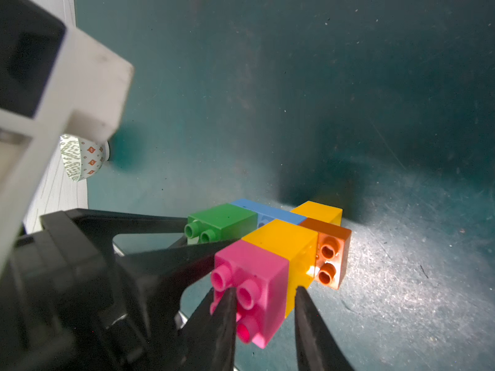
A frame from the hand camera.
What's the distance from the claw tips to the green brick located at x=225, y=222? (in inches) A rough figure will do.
Distance is 2 inches.
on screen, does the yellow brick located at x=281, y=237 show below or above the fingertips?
The yellow brick located at x=281, y=237 appears above the fingertips in the frame.
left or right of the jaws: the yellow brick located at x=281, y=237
Hmm, right.
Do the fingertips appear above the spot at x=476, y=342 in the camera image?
Yes.
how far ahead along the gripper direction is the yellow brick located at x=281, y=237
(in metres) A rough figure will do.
Roughly 0.03 metres ahead of the tips.
